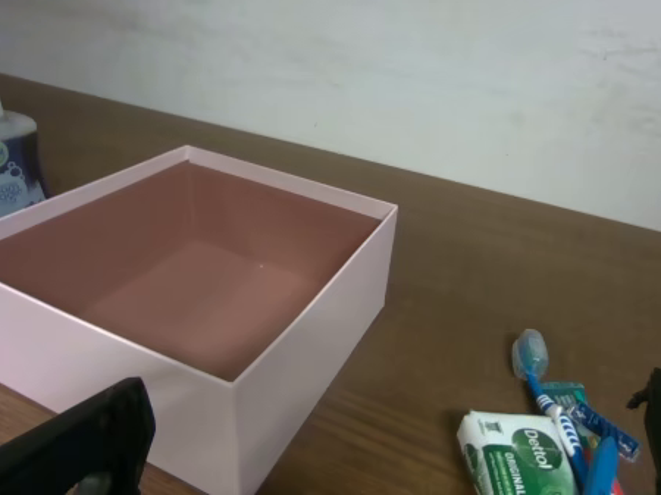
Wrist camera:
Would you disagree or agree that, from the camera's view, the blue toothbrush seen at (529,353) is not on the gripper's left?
Agree
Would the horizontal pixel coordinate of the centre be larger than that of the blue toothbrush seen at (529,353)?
No
